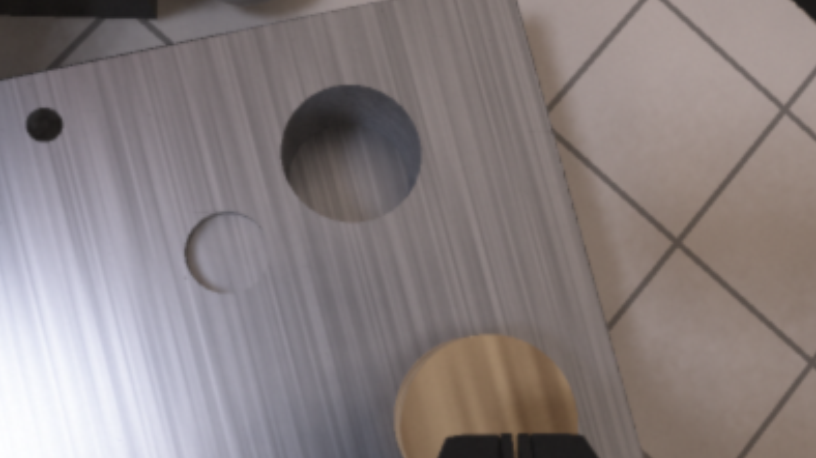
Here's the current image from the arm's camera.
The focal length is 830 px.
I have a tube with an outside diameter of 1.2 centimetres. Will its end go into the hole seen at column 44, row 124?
No
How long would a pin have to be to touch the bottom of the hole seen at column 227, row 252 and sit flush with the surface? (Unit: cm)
~0.3 centimetres
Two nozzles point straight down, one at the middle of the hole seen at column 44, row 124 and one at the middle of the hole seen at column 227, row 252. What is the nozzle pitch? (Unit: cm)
~4.1 centimetres
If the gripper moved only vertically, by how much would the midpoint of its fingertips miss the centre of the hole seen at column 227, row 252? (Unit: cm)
~5.5 centimetres
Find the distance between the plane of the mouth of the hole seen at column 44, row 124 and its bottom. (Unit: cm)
~1.0 centimetres
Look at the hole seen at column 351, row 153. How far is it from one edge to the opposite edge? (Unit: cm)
~2.8 centimetres
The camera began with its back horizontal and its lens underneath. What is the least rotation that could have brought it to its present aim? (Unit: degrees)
~10°
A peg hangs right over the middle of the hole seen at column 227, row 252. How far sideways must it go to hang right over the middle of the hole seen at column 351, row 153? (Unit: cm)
~3.1 centimetres
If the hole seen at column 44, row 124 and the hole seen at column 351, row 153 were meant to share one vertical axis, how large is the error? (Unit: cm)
~5.8 centimetres
